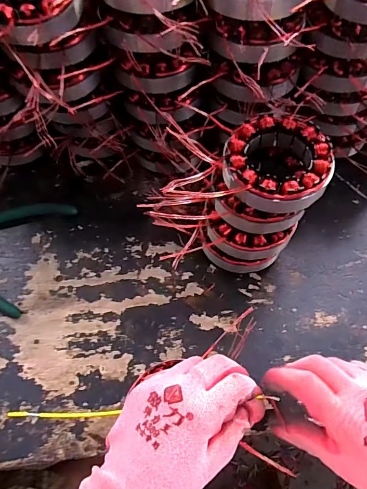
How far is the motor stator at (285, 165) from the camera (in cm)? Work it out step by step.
Edge pixels: (222, 164), (334, 164)
Physical size ≈ 9.3 cm
Apparent size = 334 - 222 = 112 px
Focal length ≈ 360 px
Depth = focal length * physical size / apparent size = 360 * 9.3 / 112 = 29.9 cm
